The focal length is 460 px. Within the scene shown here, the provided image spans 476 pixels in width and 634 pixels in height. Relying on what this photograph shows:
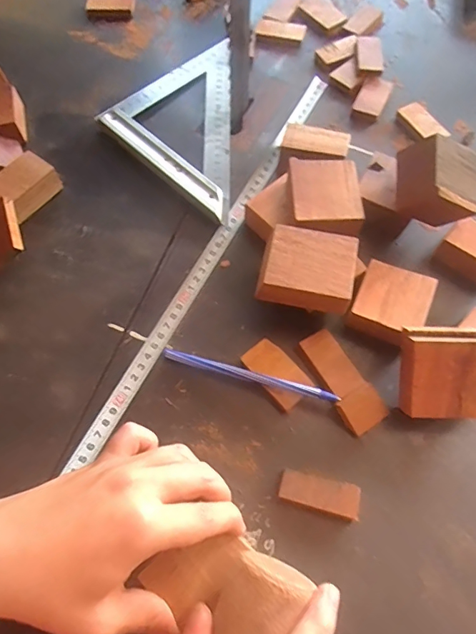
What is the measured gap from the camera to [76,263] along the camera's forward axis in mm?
412

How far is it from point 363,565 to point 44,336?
29.4 cm

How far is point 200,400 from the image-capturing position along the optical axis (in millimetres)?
360

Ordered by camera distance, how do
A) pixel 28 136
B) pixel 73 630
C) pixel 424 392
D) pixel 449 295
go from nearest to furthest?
1. pixel 73 630
2. pixel 424 392
3. pixel 449 295
4. pixel 28 136

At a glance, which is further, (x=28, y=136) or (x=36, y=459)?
(x=28, y=136)

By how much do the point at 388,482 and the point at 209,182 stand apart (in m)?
0.297

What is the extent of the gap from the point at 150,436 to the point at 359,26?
51.8cm

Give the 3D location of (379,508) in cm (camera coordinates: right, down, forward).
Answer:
(10.0, 13.5, 32.6)

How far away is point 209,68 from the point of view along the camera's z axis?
0.510 m

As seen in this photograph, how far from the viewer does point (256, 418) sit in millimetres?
354

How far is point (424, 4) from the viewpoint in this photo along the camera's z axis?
1.859 feet

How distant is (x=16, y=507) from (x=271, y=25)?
0.547 metres

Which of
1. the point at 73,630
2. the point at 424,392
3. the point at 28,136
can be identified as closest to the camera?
the point at 73,630

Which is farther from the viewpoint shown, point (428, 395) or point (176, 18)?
point (176, 18)

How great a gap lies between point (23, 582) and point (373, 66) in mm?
541

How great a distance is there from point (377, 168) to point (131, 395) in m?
0.290

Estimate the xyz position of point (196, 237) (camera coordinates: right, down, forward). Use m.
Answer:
(-0.037, -0.072, 0.417)

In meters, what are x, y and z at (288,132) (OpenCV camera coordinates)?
(0.048, -0.175, 0.440)

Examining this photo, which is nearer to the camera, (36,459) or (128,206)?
(36,459)

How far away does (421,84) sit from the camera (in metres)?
0.508

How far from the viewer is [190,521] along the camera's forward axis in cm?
26.3

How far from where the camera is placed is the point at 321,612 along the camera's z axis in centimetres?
24.0

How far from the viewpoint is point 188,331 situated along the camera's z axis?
38.7 centimetres
